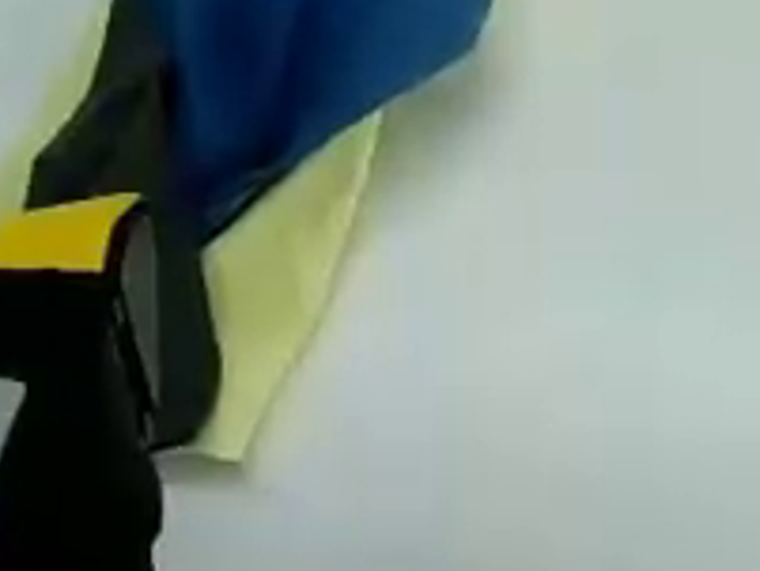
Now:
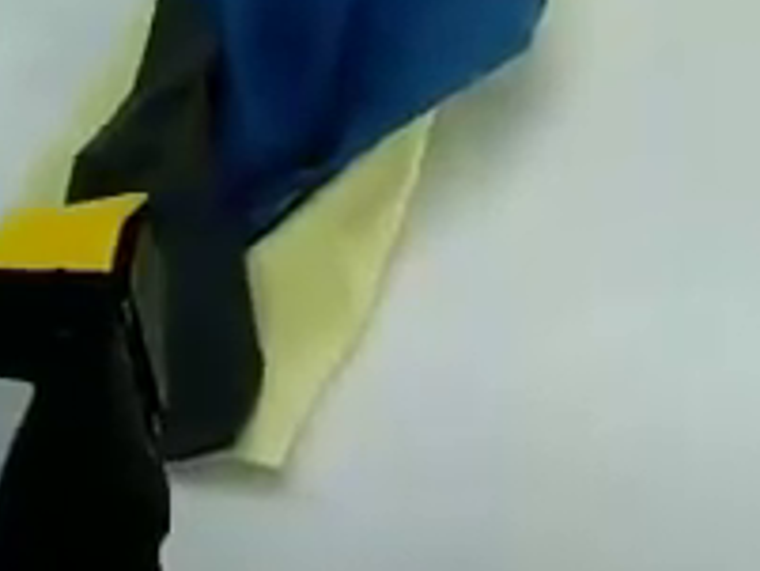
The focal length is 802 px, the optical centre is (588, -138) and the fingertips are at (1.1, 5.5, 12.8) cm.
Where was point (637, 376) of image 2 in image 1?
[589, 370]
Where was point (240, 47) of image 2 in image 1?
[192, 49]
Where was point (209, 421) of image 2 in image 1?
[170, 417]
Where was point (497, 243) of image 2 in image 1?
[446, 241]
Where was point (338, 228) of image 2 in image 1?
[290, 227]
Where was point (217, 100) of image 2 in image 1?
[171, 101]
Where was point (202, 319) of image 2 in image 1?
[175, 317]
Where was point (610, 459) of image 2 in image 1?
[565, 452]
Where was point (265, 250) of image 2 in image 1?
[220, 249]
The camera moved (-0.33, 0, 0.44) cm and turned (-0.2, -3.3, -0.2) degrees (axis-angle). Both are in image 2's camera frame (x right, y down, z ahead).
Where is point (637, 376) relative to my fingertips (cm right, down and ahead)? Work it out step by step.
In image 1: (589, 370)
Lens distortion: too large to triangulate
Depth ~ 16.7 cm
Right of the camera ~ 1.2 cm
Down from the camera ~ 12.6 cm
Offset = (right, down, depth) - fingertips = (1.2, 12.6, 16.7) - (1.1, 5.5, 12.8) = (0.1, 7.1, 3.9) cm
Between the fingers? no
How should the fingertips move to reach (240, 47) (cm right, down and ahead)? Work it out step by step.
In image 1: (192, 49)
Lens distortion: too large to triangulate
Depth ~ 20.6 cm
Right of the camera ~ -9.8 cm
Down from the camera ~ 5.2 cm
Offset = (right, down, depth) - fingertips = (-9.8, 5.2, 20.6) - (1.1, 5.5, 12.8) = (-10.9, -0.3, 7.8) cm
Between the fingers? no
